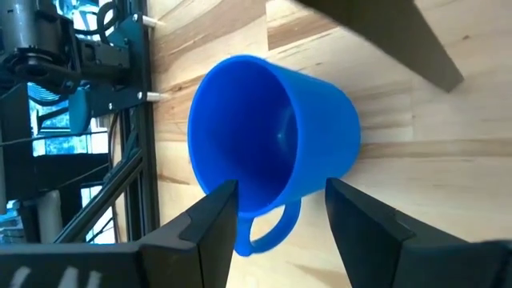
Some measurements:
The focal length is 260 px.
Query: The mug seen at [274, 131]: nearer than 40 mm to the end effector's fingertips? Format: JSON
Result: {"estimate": false}
